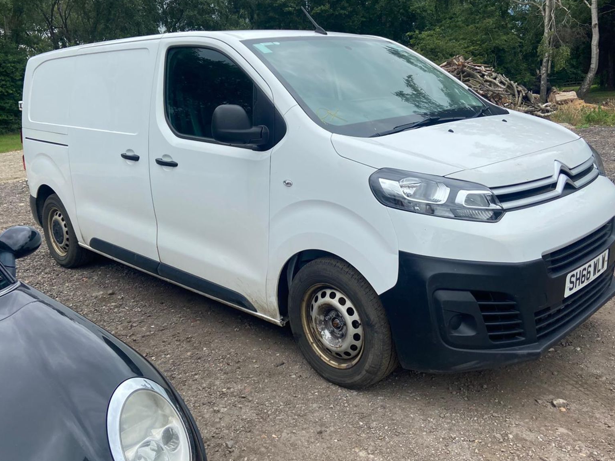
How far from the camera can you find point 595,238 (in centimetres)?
316

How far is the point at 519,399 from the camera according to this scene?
3173 millimetres

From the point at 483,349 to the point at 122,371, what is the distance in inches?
66.1

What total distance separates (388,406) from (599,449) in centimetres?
102

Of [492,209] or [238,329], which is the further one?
[238,329]

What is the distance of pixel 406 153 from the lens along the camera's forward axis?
2.92 m

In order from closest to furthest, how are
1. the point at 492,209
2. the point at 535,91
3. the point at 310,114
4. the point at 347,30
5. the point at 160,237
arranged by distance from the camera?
1. the point at 492,209
2. the point at 310,114
3. the point at 160,237
4. the point at 535,91
5. the point at 347,30

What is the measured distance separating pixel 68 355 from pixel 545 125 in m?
3.15

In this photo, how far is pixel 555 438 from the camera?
2.84 metres

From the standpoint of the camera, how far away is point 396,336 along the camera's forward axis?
116 inches

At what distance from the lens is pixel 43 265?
19.5 ft

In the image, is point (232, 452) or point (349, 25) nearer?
point (232, 452)

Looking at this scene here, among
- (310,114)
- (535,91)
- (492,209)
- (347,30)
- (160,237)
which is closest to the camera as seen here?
(492,209)

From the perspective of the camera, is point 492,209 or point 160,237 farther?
point 160,237

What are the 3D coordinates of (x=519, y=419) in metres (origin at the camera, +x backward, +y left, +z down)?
(-3.01, -1.09, 0.97)

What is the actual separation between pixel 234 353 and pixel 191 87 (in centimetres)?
178

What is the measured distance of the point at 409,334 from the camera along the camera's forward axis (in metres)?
2.88

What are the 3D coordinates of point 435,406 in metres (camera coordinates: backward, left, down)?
(-3.16, -0.69, 0.95)

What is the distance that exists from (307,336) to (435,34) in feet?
110

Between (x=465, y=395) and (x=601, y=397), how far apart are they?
701 millimetres

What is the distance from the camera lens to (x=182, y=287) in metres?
4.94

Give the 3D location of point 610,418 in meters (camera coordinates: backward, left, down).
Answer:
(-2.96, -1.53, 0.95)

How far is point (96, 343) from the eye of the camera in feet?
7.02
